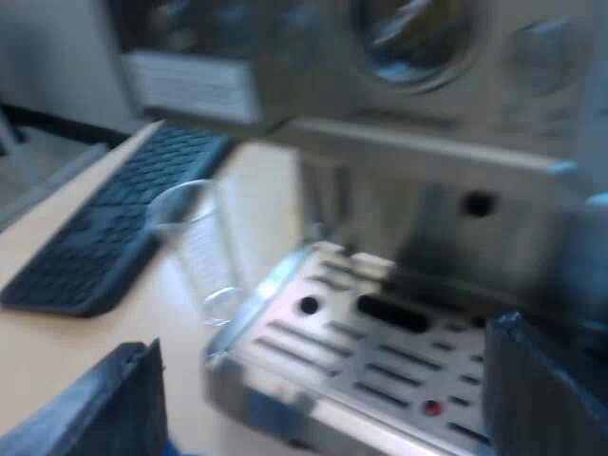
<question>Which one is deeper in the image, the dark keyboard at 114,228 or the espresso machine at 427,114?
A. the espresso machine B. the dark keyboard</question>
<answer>B</answer>
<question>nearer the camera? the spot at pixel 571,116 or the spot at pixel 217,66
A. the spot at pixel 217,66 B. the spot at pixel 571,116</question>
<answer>B</answer>
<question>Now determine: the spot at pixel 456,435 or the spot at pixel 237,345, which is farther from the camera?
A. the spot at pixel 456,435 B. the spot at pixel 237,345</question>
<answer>B</answer>
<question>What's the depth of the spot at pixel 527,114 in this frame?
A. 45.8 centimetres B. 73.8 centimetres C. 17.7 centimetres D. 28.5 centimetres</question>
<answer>C</answer>
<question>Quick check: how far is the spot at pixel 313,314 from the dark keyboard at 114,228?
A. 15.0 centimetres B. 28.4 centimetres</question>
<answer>B</answer>
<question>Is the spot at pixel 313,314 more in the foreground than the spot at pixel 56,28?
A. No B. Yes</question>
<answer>B</answer>
